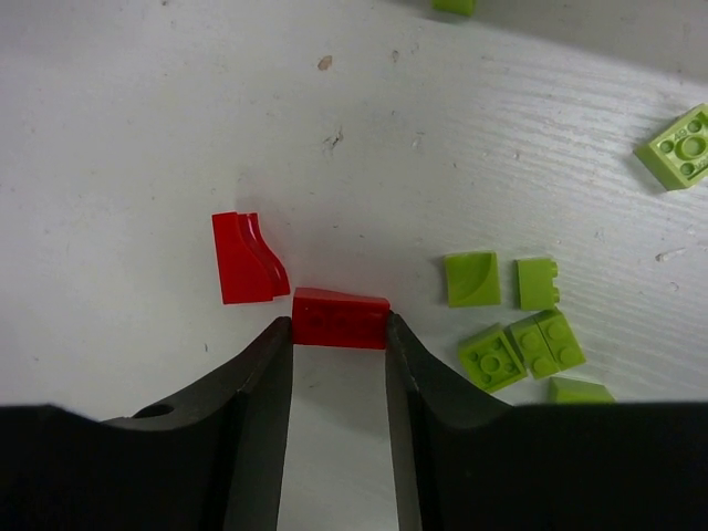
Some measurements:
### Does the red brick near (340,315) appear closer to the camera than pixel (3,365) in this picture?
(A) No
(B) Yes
(B)

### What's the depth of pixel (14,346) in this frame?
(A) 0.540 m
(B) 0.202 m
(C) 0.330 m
(B)

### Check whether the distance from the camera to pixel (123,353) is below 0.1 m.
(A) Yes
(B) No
(B)

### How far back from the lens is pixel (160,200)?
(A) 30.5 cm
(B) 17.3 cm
(B)

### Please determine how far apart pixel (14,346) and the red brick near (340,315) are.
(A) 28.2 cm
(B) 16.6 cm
(B)

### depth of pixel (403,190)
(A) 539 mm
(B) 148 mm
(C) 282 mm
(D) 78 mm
(B)

